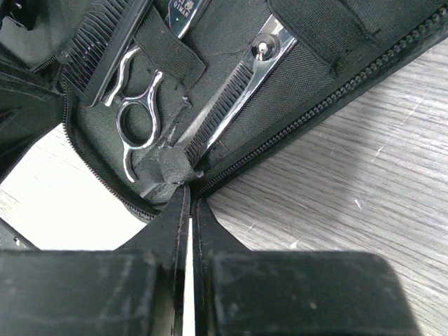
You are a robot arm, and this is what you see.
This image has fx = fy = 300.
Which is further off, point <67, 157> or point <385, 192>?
Point <67, 157>.
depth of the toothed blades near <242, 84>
I'd say 118 mm.
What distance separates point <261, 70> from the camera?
I'd say 114 mm.
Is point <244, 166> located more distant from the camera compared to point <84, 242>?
no
